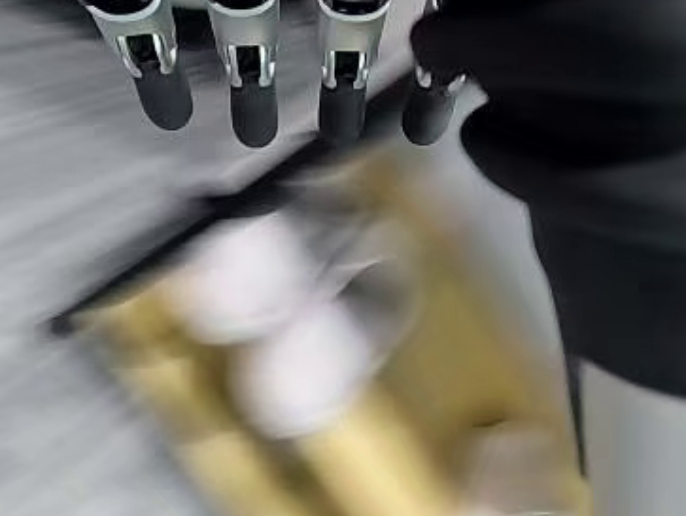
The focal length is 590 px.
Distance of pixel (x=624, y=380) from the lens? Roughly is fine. 0.08 m
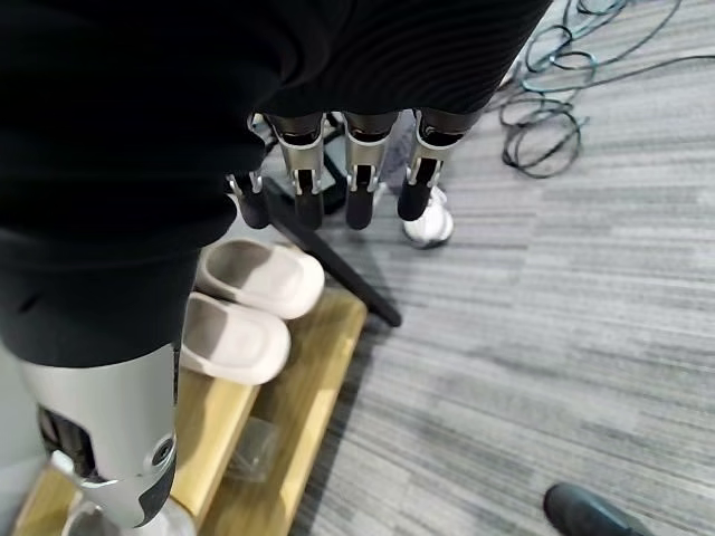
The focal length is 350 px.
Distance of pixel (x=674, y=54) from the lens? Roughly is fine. 0.70 m
